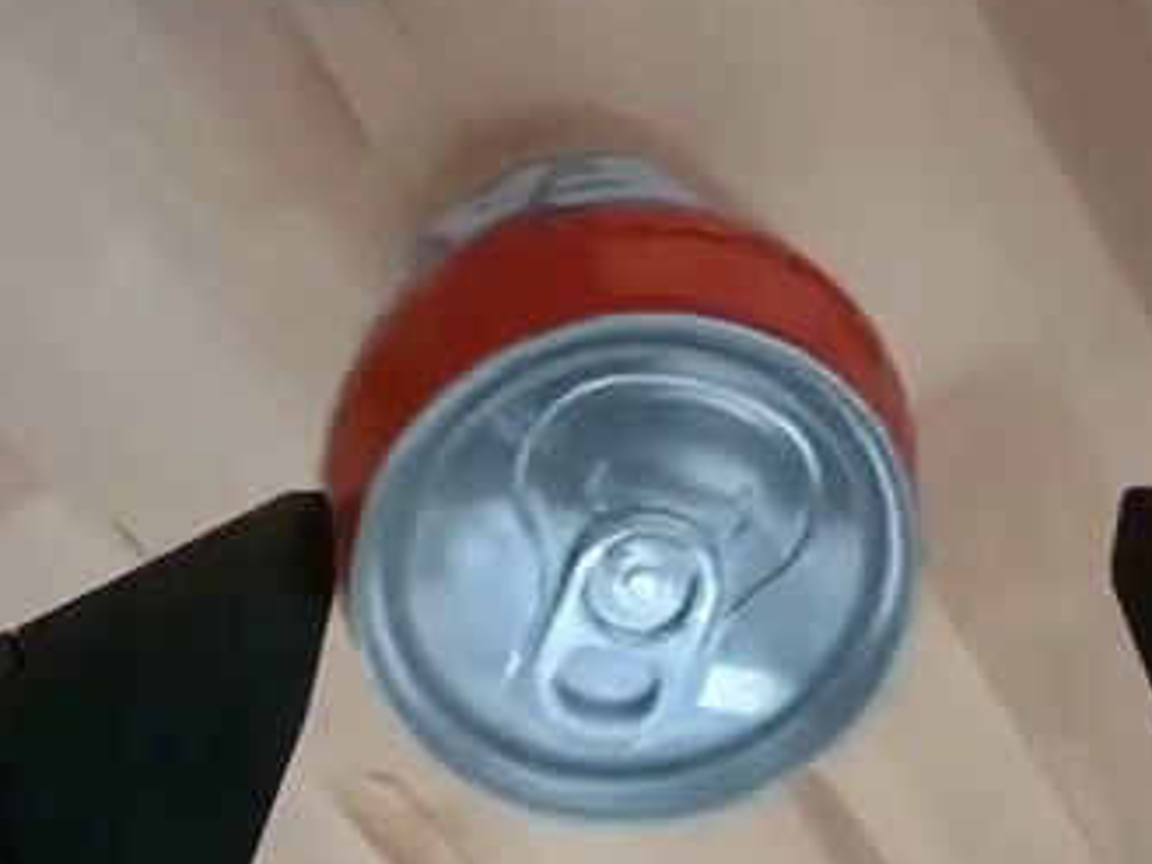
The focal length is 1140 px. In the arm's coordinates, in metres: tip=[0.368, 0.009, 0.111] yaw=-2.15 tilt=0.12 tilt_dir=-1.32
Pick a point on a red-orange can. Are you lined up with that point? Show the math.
Red-orange can: at (621, 466)
Spot straight below the gripper: (745, 528)
Gap right in the picture ≈ -0.012 m
Gap up in the picture ≈ 0.007 m
Picture right, in the arm's axes = (cos(yaw), sin(yaw)) = (cos(-2.15), sin(-2.15)) = (-0.547, -0.837)
Picture up, in the arm's axes = (-sin(yaw), cos(yaw)) = (0.837, -0.547)
Move = gap right × picture right + gap up × picture up = -0.012 × (-0.547, -0.837) + 0.007 × (0.837, -0.547) = (0.012, 0.006) m
Goal = tip + move = (0.368, 0.009) + (0.012, 0.006) = (0.380, 0.015) m
Distance to move = √(0.012² + 0.006²) = 0.013 m
Lined up (within 0.02 m)? 0.013 < 0.02, so yes
